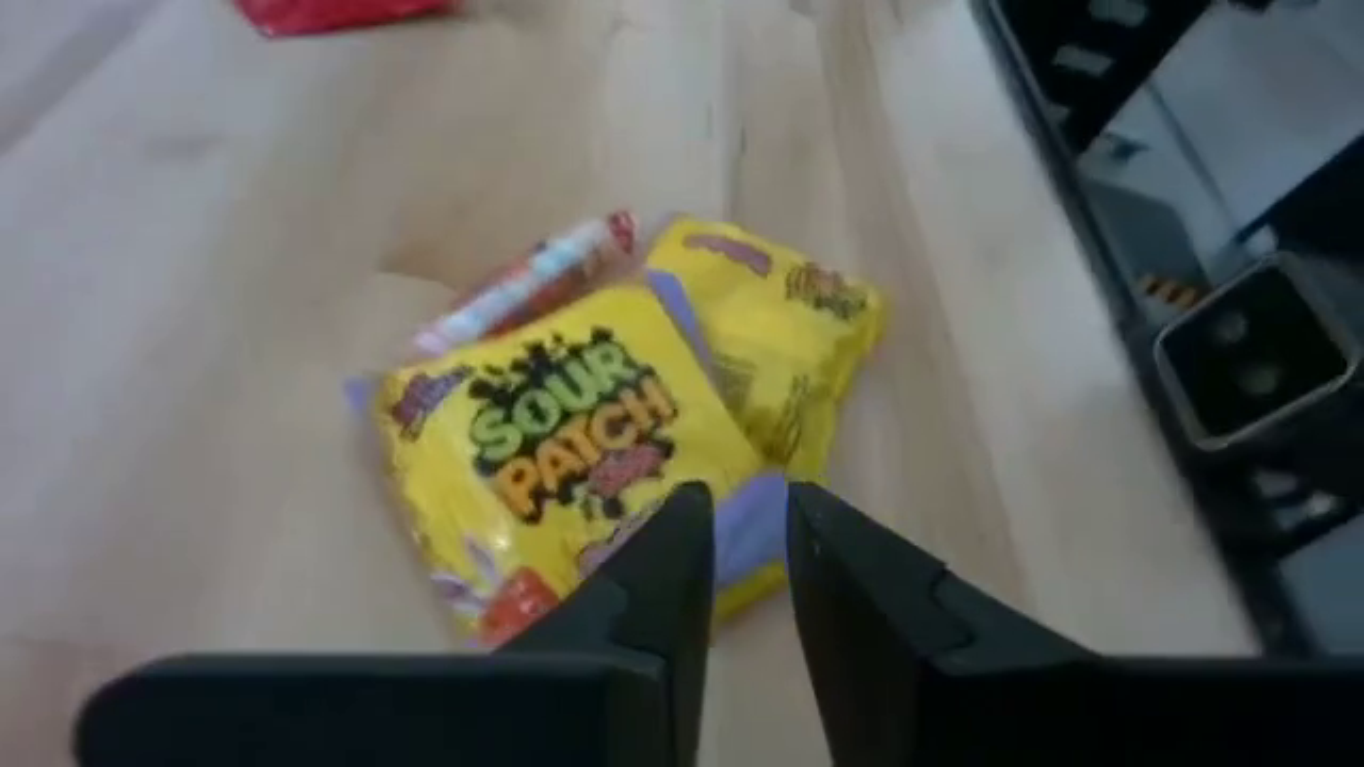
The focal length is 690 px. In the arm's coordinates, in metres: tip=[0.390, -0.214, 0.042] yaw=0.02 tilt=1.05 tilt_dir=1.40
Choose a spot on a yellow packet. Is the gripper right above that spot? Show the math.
Yellow packet: at (546, 427)
Going straight down, the gripper lands at: (677, 602)
Gap right in the picture ≈ -0.032 m
Gap up in the picture ≈ 0.026 m
Picture right, in the arm's axes = (cos(yaw), sin(yaw)) = (cos(0.02), sin(0.02)) = (1.000, 0.020)
Picture up, in the arm's axes = (-sin(yaw), cos(yaw)) = (-0.020, 1.000)
Move = gap right × picture right + gap up × picture up = -0.032 × (1.000, 0.020) + 0.026 × (-0.020, 1.000) = (-0.033, 0.025) m
Goal = tip + move = (0.390, -0.214) + (-0.033, 0.025) = (0.357, -0.189) m
Distance to move = √((-0.033)² + 0.025²) = 0.041 m
Lined up (within 0.02 m)? 0.041 ≥ 0.02, so no
